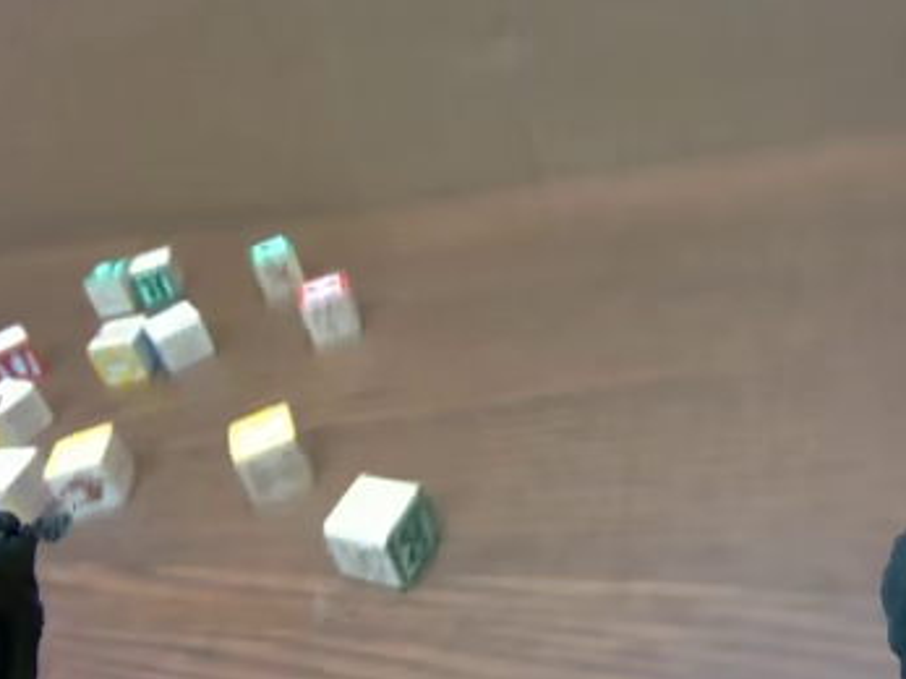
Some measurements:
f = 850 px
To center on the plain cube at (87, 468), the arm must translate left.
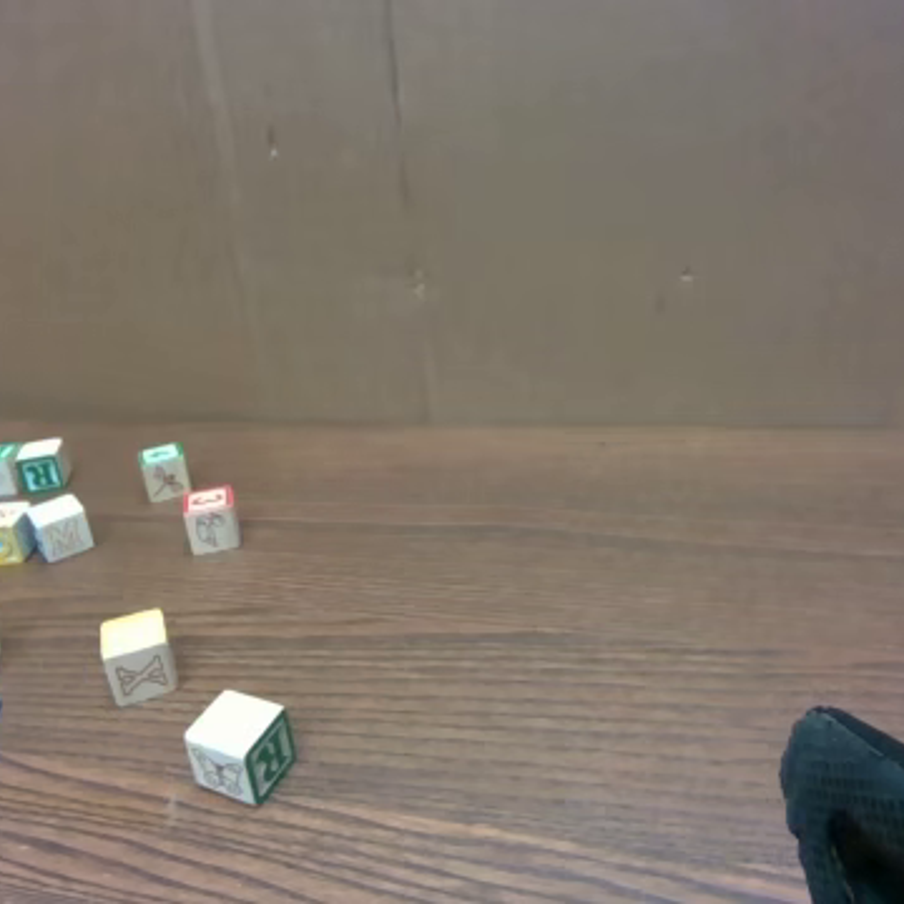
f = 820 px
To center on the pale wooden cube at (239, 737), the arm must translate left.
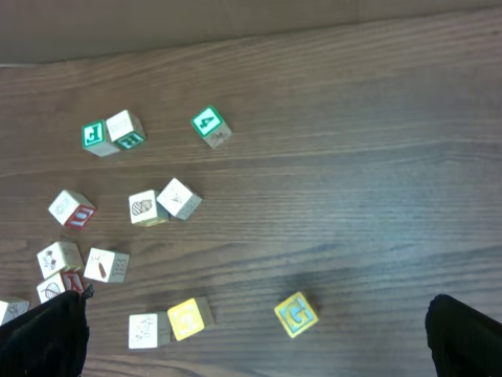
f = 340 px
To center on the yellow-faced cube at (296, 314), the arm must translate right.
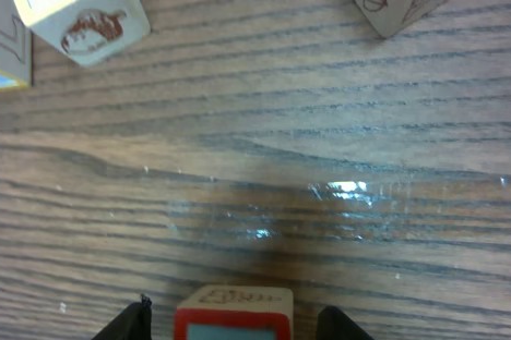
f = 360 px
To center on the plain cube at (395, 21), the arm must translate right.
